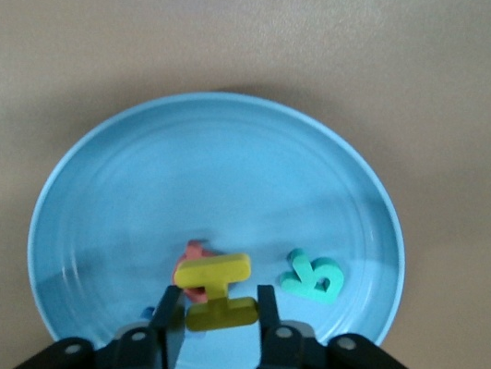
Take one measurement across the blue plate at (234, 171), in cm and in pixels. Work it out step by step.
Real size ≈ 18.1 cm
Edge pixels: (32, 221), (396, 216)
Apparent size = √((396 - 32)² + (221 - 216)²) = 364 px
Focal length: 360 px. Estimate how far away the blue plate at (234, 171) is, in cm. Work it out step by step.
Depth = focal length · real size / apparent size = 360 · 18.1 / 364 = 17.9 cm
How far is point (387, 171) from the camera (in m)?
0.195
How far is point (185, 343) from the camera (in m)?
0.220
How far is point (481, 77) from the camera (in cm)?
18.0
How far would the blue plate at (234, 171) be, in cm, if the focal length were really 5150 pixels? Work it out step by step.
Depth = focal length · real size / apparent size = 5150 · 18.1 / 364 = 256.1 cm
